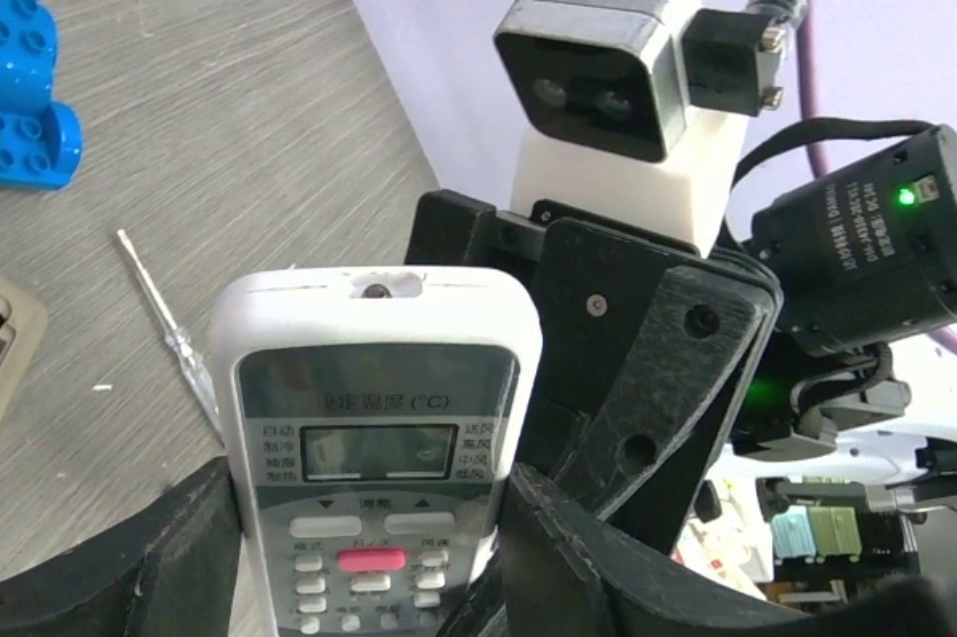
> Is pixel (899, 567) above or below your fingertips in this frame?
In the frame, pixel (899, 567) is below the fingertips.
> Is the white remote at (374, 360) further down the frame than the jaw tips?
No.
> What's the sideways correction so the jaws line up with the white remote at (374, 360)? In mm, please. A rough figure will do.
Roughly 3 mm right.
